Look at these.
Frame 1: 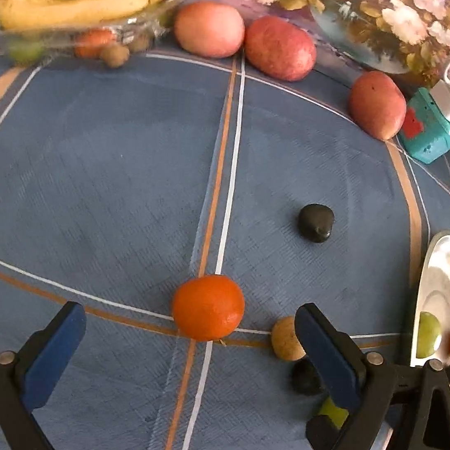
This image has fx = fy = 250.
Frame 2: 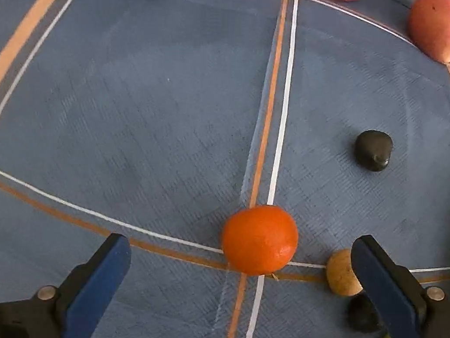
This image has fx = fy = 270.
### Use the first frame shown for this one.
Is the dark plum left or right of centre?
Right

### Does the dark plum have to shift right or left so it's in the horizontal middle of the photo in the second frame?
Left

